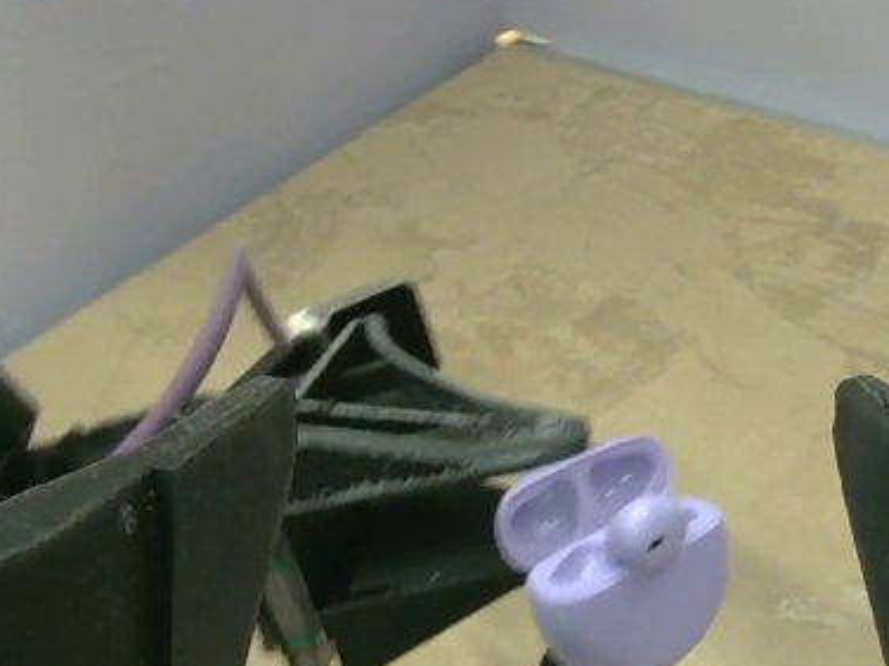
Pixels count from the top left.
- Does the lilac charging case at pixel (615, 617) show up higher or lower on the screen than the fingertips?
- Lower
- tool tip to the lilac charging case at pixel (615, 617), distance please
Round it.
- Approx. 7 centimeters
